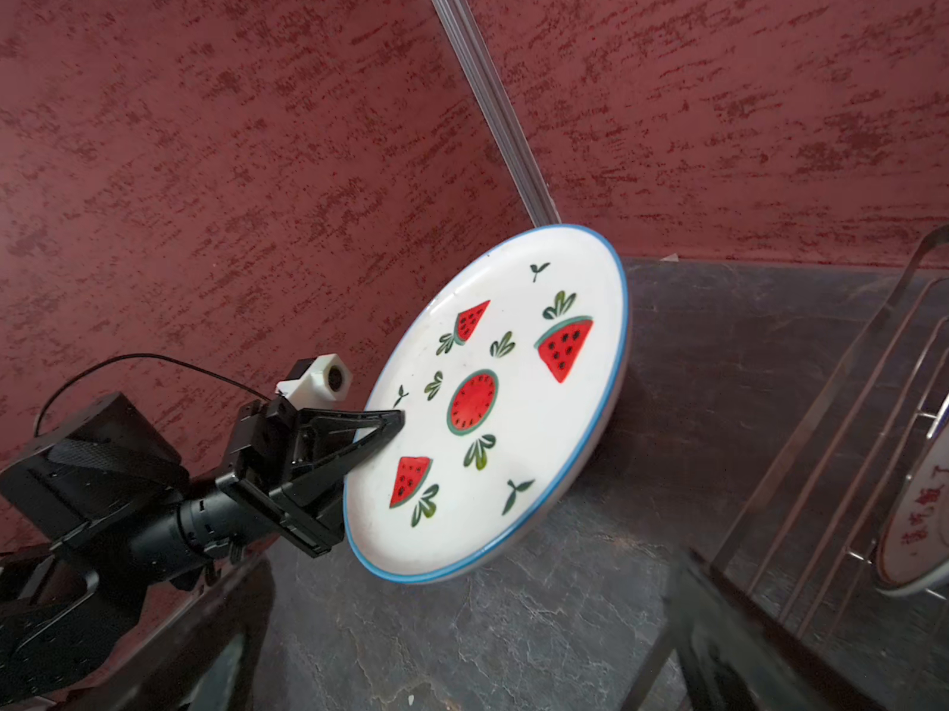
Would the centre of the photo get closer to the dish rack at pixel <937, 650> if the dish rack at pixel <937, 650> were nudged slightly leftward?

yes

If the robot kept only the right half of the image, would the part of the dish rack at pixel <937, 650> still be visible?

yes

